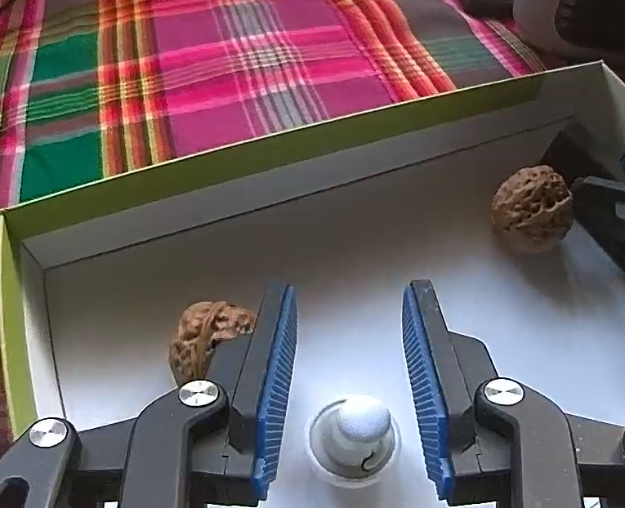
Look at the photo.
[INFO] point (578, 118) distance from lens: 20.5 centimetres
[INFO] depth at point (233, 472): 7.1 centimetres
[INFO] viewer distance to point (207, 138): 19.4 centimetres
[INFO] depth to point (113, 364): 14.6 centimetres
[INFO] distance camera to point (163, 16): 23.5 centimetres
